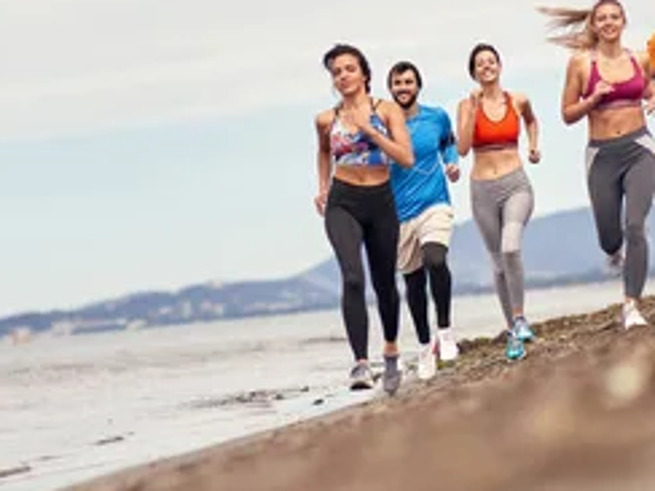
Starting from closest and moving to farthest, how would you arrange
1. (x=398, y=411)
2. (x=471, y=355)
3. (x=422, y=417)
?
(x=422, y=417), (x=398, y=411), (x=471, y=355)

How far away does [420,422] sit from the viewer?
6.46 m

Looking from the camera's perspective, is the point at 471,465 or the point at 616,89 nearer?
the point at 471,465

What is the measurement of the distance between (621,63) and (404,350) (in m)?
12.6

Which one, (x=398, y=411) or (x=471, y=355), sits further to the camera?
(x=471, y=355)

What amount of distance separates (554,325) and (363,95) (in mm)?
7183

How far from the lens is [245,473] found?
20.1 feet

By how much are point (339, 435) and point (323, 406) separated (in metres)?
6.74

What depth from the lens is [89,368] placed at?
123 ft

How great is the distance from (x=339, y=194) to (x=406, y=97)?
2066 mm

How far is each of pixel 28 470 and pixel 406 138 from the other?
3696mm

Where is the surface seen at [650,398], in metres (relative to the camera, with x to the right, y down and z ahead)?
(1.00, 0.47, 5.16)

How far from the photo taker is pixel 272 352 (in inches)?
1397

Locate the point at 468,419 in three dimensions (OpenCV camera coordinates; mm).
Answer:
(497, 617, 5851)

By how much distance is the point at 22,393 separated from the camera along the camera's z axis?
26.6m

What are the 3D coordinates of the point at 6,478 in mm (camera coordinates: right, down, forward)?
(-2223, 1619, 11199)

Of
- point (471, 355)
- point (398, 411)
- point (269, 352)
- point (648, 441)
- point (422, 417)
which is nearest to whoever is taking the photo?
point (648, 441)

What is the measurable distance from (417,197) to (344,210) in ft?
5.68

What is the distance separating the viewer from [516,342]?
13277 mm

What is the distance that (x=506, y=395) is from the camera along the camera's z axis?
6475mm

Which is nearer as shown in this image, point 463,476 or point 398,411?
point 463,476

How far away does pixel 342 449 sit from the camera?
20.4 feet

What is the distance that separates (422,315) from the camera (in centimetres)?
1448
